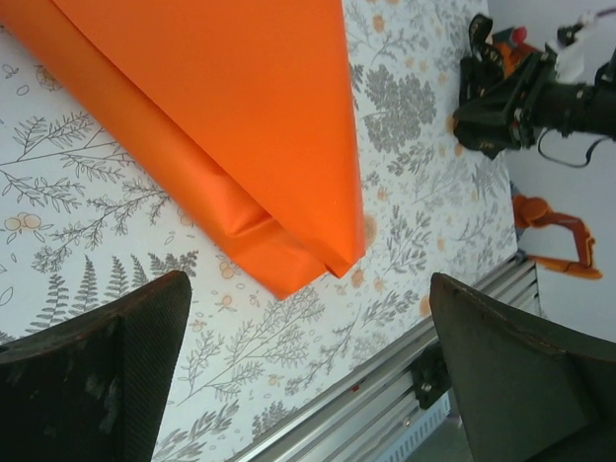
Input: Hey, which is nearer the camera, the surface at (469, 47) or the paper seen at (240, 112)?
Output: the paper seen at (240, 112)
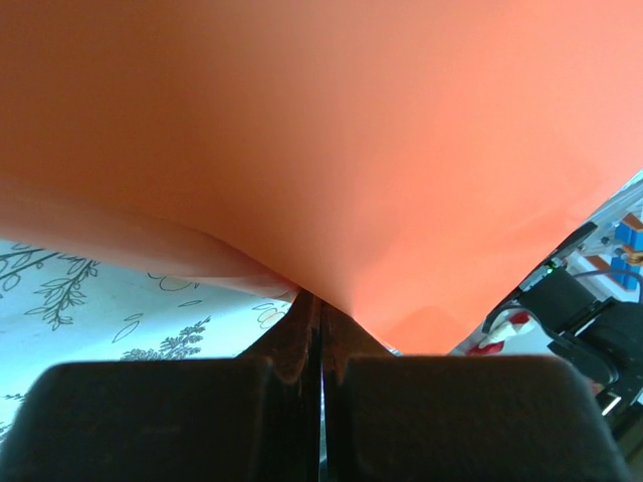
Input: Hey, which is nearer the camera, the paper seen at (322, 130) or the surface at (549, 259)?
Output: the paper seen at (322, 130)
